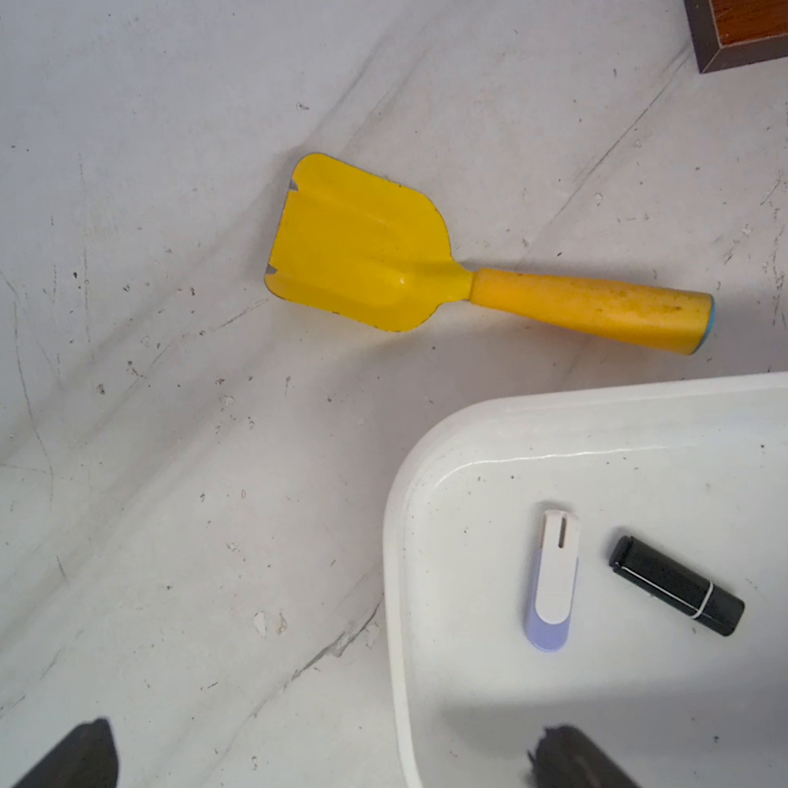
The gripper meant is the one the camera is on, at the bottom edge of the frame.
Could you tell me the side and height adjustment to line the gripper up with the yellow toy shovel? Roughly is fine. Reply in plain English. That's 1 in right and 2 in up.
For the next grasp on the black drive, shift left or shift right? Reply in plain English. right
Along the line the hand is pointing, how far ahead of the fingertips does the yellow toy shovel lie? Roughly is fine. Reply in plain English. Still 8 in.
What's the along-axis gap between the gripper tips and the black drive? Roughly is fine. Reply in plain English. About 5 in, forward only.
